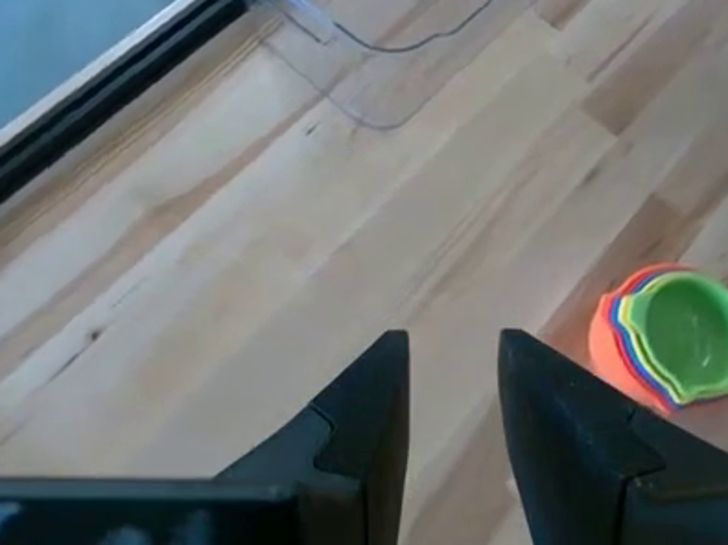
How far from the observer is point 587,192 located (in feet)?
1.373

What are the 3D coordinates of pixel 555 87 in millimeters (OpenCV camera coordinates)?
(147, -142, 443)

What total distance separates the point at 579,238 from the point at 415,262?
0.117m

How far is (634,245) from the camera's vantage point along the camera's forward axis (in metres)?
0.407

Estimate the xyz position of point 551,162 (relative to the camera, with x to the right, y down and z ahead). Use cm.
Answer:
(13.7, -8.0, 42.5)

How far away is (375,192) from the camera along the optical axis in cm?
41.5

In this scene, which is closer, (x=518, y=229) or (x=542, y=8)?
(x=518, y=229)

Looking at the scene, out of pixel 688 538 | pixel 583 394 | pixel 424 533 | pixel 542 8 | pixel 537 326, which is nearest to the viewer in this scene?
pixel 688 538

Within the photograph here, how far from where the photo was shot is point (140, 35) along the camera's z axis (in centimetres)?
43.6

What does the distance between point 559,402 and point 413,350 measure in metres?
0.310

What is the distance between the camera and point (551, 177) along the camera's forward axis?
16.59 inches

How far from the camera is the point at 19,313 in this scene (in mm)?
388

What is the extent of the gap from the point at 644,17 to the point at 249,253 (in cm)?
36.7

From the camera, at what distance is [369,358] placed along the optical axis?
9.3cm

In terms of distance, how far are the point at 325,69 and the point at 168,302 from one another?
0.665 feet

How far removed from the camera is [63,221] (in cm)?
40.6

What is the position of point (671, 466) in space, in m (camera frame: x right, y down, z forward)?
(0.031, 0.020, 0.059)

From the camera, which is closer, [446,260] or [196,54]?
[446,260]

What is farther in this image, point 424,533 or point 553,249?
point 553,249

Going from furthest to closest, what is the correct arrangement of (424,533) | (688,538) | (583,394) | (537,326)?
(537,326) > (424,533) > (583,394) > (688,538)

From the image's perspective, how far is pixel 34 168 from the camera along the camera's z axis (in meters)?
0.411

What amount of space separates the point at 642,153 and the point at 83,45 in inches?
16.61

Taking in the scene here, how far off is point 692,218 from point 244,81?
0.340 meters
